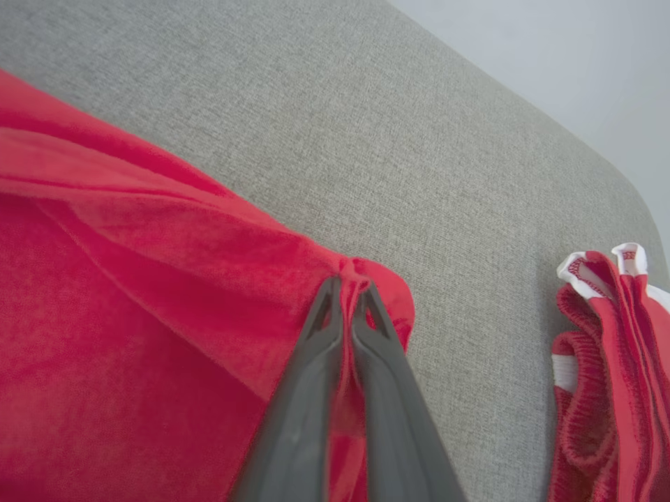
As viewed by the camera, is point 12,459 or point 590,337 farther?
point 590,337

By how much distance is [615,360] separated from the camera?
135 millimetres

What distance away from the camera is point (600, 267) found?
0.163 m

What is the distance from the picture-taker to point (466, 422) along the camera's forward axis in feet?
0.452

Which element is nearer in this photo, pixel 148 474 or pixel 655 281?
pixel 148 474

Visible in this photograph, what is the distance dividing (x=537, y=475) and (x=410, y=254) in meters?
0.118

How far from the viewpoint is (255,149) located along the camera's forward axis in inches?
5.89

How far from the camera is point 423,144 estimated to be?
0.193m

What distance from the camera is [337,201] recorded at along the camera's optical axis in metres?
0.155

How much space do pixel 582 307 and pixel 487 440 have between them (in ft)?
0.274

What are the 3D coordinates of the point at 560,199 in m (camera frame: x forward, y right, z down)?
(0.234, 0.160, -0.037)

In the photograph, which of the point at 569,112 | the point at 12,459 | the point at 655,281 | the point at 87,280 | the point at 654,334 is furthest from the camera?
the point at 569,112

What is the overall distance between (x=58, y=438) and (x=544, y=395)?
0.629 feet

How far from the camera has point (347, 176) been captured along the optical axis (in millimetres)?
163

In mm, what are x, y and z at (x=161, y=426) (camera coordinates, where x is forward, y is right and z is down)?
(99, -51, 51)

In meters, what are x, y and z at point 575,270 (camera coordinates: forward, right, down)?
(0.166, 0.123, 0.009)

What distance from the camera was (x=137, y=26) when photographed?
0.155 m

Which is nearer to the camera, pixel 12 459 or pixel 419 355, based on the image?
pixel 12 459

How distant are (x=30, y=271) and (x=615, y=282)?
0.736 ft

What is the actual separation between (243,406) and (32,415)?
0.177 feet

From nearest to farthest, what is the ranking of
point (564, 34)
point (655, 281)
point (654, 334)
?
point (654, 334), point (655, 281), point (564, 34)

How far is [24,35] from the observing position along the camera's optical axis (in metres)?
0.134

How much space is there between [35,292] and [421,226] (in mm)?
147
